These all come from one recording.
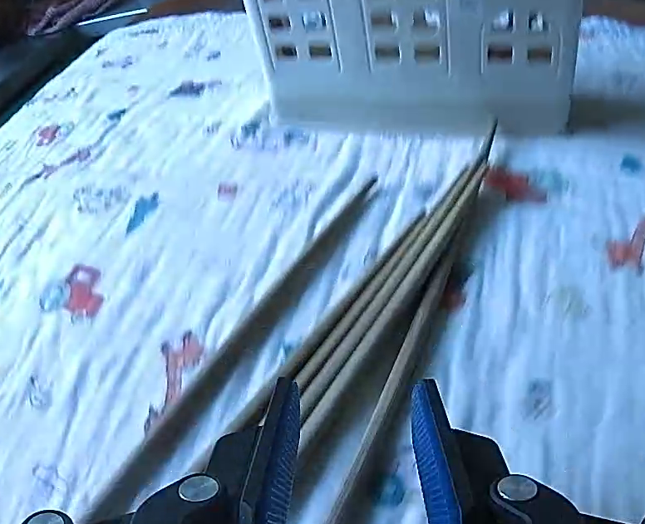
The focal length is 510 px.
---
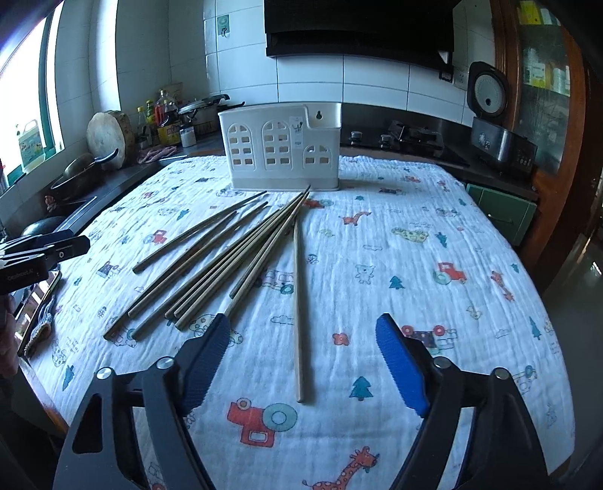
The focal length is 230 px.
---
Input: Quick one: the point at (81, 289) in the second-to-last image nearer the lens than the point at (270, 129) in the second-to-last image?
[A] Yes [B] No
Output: [A]
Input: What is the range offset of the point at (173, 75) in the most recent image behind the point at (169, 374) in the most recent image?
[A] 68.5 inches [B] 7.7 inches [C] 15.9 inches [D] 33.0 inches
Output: [D]
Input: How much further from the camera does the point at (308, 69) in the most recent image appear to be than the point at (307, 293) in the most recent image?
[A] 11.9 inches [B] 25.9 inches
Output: [B]
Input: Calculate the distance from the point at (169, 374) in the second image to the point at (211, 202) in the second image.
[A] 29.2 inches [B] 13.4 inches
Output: [B]
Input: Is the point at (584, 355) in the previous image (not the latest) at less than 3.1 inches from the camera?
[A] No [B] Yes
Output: [A]
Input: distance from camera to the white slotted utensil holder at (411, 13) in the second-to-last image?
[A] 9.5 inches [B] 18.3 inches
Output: [A]
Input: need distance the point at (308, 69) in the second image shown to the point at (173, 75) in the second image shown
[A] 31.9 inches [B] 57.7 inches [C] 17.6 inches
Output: [A]
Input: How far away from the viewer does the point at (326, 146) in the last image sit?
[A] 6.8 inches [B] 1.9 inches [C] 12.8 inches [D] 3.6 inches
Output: [C]
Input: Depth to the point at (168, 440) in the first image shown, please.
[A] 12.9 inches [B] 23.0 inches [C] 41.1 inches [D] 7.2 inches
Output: [D]
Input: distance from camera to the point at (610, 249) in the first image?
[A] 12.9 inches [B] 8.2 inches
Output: [B]
